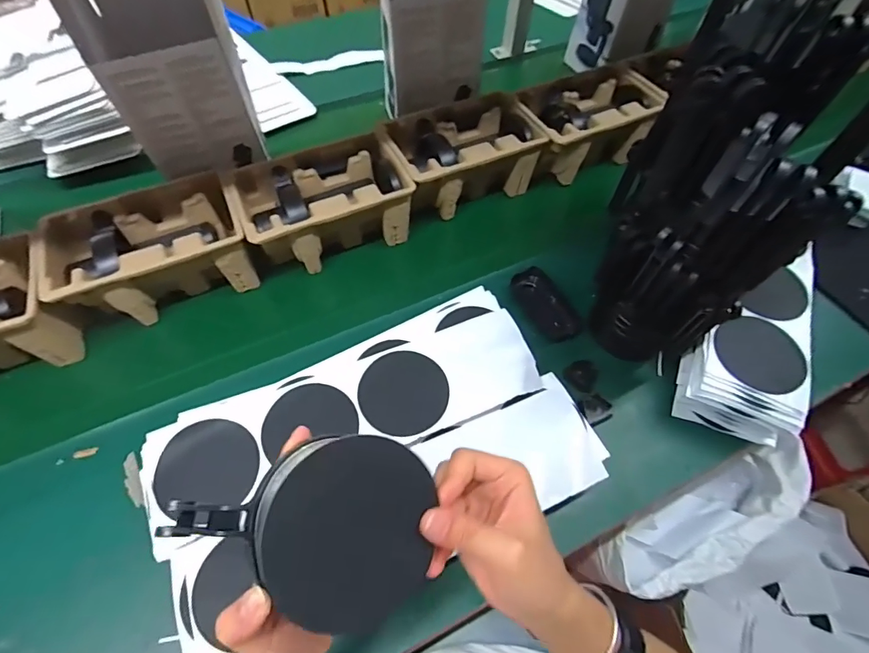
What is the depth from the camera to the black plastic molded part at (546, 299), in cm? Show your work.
Edge pixels: (520, 272), (570, 338)
True size across the view ≈ 11.0 cm
Apparent size = √((570 - 520)² + (338 - 272)²) = 83 px
Focal length ≈ 430 px
Depth = focal length · true size / apparent size = 430 · 11.0 / 83 = 57.0 cm
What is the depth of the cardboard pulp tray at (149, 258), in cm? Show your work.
Edge pixels: (37, 292), (244, 234)
True size across the view ≈ 28.1 cm
Apparent size = √((244 - 37)² + (292 - 234)²) = 215 px
Depth = focal length · true size / apparent size = 430 · 28.1 / 215 = 56.2 cm
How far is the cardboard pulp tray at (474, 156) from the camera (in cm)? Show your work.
Edge pixels: (409, 174), (541, 128)
True size across the view ≈ 22.0 cm
Apparent size = √((541 - 409)² + (174 - 128)²) = 140 px
Depth = focal length · true size / apparent size = 430 · 22.0 / 140 = 67.6 cm
